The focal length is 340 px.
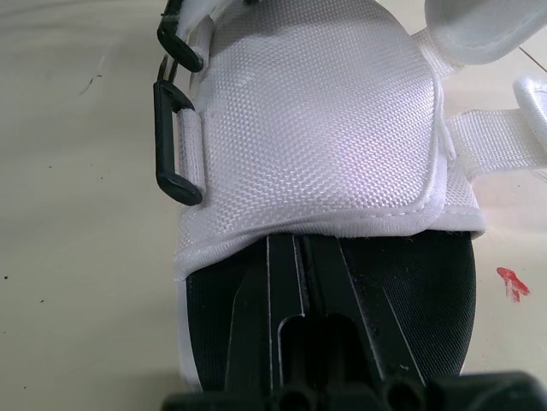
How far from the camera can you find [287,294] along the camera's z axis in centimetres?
6.1

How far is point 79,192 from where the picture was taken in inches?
4.99

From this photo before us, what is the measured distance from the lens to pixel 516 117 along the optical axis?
0.11 meters

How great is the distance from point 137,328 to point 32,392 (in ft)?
0.09

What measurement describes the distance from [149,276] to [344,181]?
0.07 m

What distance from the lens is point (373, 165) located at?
82 mm

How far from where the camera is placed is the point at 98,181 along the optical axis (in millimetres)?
131

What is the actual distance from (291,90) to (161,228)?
67 millimetres

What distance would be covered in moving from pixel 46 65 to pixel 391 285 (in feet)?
0.66

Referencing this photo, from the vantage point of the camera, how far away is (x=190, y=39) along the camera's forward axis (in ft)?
0.34

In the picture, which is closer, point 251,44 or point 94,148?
point 251,44

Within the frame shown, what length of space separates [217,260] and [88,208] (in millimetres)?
68

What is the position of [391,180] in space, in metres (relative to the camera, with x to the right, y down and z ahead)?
(0.028, -0.006, 0.081)

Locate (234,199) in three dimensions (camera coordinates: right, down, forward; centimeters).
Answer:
(-1.0, -0.2, 8.1)

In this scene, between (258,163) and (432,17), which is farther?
(432,17)

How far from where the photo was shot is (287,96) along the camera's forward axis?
0.297ft

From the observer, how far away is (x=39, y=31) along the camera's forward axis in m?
0.19

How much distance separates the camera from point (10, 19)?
19.8cm

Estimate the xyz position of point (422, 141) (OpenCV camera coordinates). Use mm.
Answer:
(41, -18, 92)

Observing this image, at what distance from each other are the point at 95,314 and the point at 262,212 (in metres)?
0.07

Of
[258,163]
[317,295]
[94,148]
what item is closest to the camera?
[317,295]

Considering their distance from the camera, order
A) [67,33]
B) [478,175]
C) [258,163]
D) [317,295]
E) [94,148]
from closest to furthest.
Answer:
[317,295], [258,163], [478,175], [94,148], [67,33]

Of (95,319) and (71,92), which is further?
(71,92)
